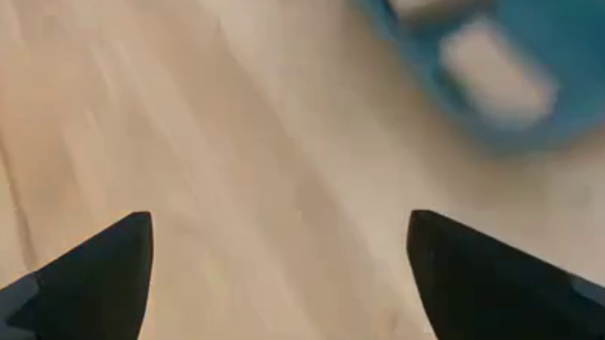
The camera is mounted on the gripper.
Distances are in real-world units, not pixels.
**Question:** What's the as-the-crow-flies distance from the point at (435, 269) to the point at (49, 237)?
**Answer:** My estimate is 28.6 cm.

**Question:** Tell me the distance from the viewpoint to the point at (435, 269).
**Answer:** Maybe 9.8 cm.

**Question:** For the point at (521, 316) and the point at (320, 139), which is farther from the camera?
**Answer:** The point at (320, 139).

**Question:** Please report the distance between the lens and the point at (372, 299).
**Answer:** Estimated at 26.6 cm.

**Question:** Could you estimate how far the point at (49, 237) is from the camera?
**Answer:** It's 30.9 cm away.

